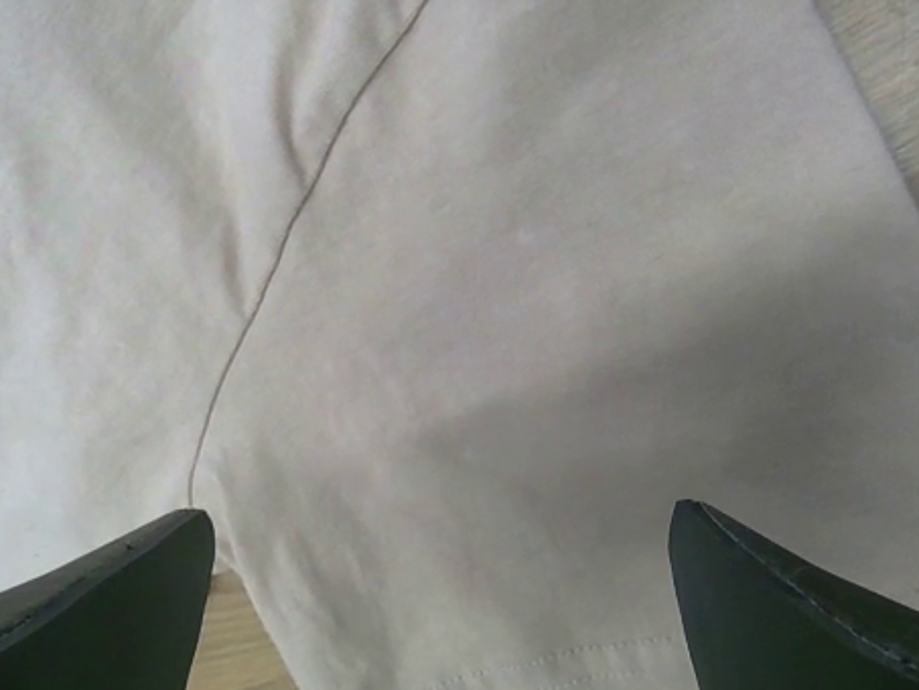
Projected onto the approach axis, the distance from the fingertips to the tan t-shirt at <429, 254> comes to 6.3 centimeters.
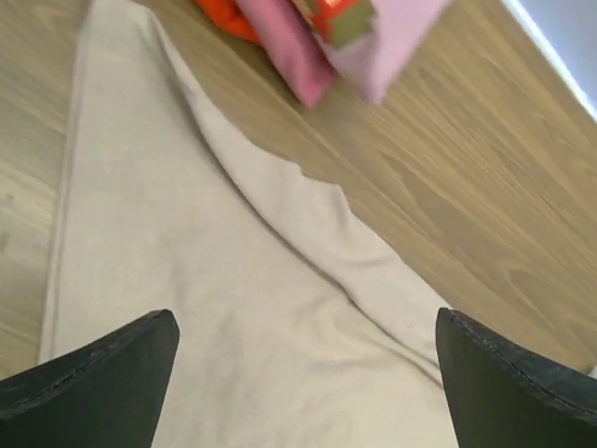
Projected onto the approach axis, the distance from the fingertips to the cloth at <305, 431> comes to 4.6 centimeters.
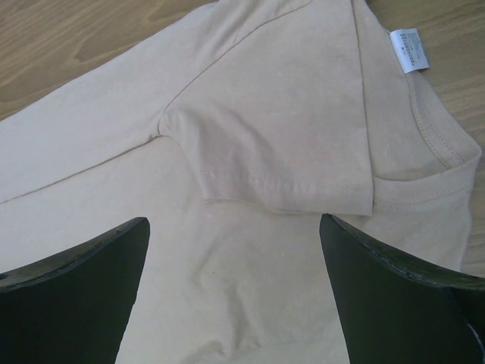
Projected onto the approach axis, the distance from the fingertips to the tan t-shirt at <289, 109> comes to 13.4 centimeters.
